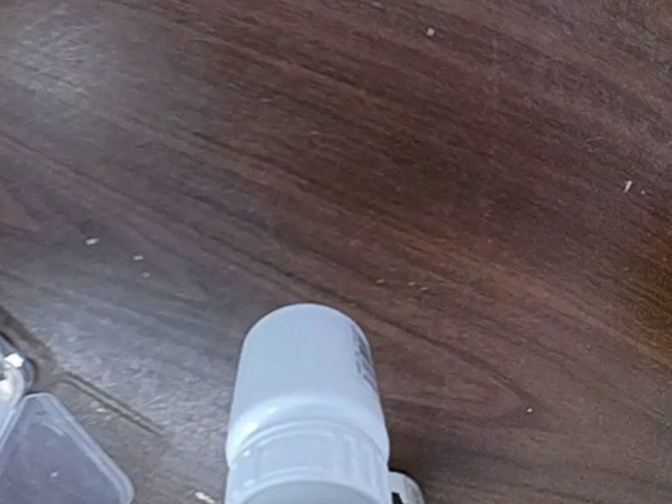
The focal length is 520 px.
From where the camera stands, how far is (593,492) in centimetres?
21.9

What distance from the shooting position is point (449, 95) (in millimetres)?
196

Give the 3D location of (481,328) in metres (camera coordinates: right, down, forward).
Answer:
(0.060, 0.031, 0.207)

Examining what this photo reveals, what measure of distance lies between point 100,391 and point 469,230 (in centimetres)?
17.1

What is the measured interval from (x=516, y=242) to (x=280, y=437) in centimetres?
14.9

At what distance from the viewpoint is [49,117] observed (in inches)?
7.57

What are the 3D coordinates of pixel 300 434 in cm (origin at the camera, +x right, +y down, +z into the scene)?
(-0.6, 3.1, 8.5)

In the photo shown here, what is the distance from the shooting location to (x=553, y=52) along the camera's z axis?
194 mm

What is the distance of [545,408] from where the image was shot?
21.2cm

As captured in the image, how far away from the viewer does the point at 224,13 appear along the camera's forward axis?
190 mm

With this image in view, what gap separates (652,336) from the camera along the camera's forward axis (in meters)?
0.210

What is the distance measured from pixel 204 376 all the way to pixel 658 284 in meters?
0.206

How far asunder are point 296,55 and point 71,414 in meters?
0.184

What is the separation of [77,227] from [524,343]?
0.637 ft

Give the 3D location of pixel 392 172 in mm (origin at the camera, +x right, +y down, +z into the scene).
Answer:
(22, -31, 199)

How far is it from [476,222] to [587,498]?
0.152 m

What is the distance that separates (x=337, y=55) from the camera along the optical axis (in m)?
0.193

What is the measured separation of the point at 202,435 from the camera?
0.210 m
